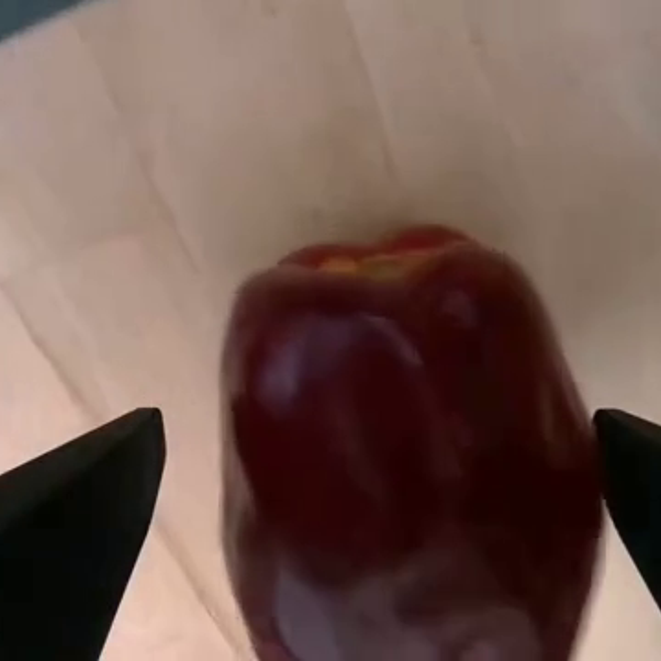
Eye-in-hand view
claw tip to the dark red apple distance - 1 inch
